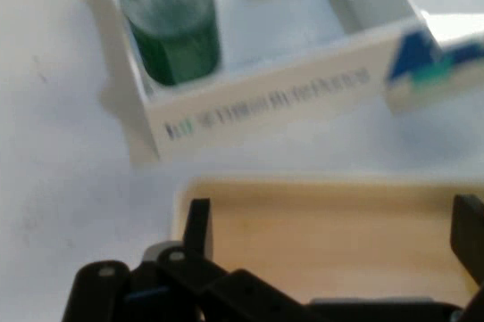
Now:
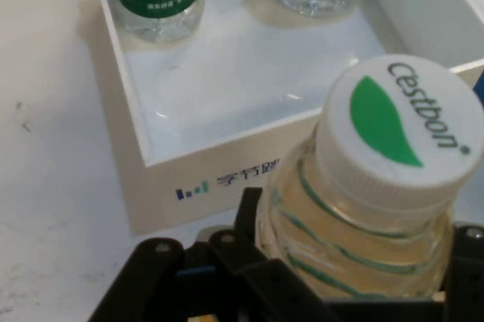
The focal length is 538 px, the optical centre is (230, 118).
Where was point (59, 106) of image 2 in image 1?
[69, 62]
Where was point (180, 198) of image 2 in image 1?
[171, 137]
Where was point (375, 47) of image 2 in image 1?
[331, 18]
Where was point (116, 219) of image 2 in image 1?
[118, 152]
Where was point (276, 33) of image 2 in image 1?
[250, 4]
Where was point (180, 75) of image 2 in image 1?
hidden
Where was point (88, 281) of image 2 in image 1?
[97, 198]
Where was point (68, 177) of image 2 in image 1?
[78, 119]
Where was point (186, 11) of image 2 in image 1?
out of view
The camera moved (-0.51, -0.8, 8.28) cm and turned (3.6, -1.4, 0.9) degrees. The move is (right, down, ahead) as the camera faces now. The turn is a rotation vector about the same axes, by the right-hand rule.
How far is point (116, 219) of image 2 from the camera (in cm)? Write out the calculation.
Match in image 1: (118, 152)
Lens distortion: small
Without the rotation = (118, 152) rotated by (-3.6, 1.4, -0.9) degrees = (132, 188)
Disparity in y = 188 - 219 = -31 px
Pixels from centre = 188 - 118 = 70 px
Depth = (focal length * move down - pixels from centre * move ahead) / disparity = (538 * (-0.8) - 70 * 8.28) / (-31) = (-430.4 - 579.6) / (-31) = -1010 / (-31) = 32.6 cm
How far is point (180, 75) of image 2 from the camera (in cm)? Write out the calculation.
Match in image 1: hidden, so can't triangulate
Depth by eye: about 38.2 cm
